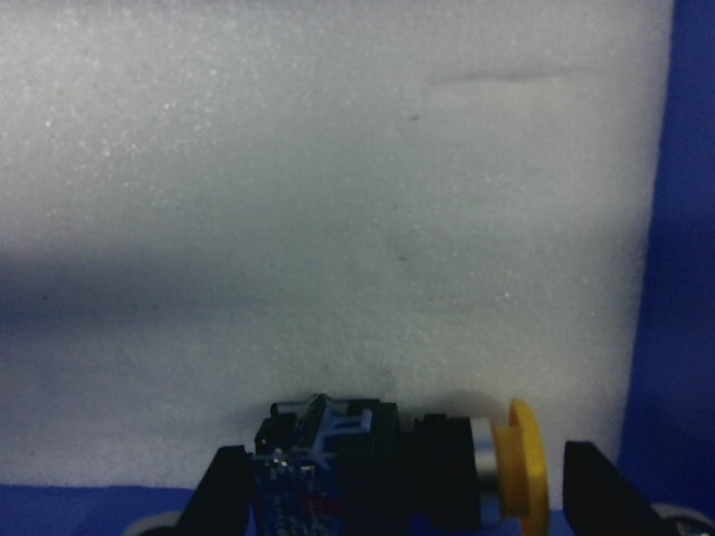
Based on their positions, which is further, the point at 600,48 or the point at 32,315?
the point at 32,315

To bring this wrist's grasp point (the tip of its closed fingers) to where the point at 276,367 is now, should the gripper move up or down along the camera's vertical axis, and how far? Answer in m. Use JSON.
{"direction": "up", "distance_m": 0.027}

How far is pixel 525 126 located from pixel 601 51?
0.027 m

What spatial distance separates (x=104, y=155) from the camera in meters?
0.151

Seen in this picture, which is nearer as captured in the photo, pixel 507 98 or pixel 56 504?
pixel 507 98

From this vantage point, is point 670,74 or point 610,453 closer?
point 670,74

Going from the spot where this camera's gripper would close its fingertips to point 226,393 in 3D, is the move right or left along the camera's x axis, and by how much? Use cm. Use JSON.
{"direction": "left", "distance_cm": 5.5}

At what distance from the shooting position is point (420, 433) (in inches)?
5.71

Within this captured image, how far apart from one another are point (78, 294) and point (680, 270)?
0.575 feet

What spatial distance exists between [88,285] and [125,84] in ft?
0.202

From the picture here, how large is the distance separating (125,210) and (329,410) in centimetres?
8.5

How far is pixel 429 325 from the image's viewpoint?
0.513 feet

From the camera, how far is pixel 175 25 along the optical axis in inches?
5.60

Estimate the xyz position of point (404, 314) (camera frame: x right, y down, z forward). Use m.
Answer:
(0.013, 0.014, 0.156)

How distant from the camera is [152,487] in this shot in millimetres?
173

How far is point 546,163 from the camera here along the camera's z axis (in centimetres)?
14.5

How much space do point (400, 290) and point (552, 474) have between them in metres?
0.077

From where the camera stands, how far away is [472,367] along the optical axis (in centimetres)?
15.8

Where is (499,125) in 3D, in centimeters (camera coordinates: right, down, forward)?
(3.8, -3.9, 14.4)

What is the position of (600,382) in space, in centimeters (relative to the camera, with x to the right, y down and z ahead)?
(7.3, 3.5, 15.7)

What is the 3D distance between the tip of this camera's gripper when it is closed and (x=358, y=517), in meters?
0.028

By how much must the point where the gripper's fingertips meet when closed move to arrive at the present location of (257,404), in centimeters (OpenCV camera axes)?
(-4.5, -1.5, 0.4)

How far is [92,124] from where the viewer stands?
0.488 feet

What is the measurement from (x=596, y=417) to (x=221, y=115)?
0.144 m

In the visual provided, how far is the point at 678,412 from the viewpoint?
142 millimetres
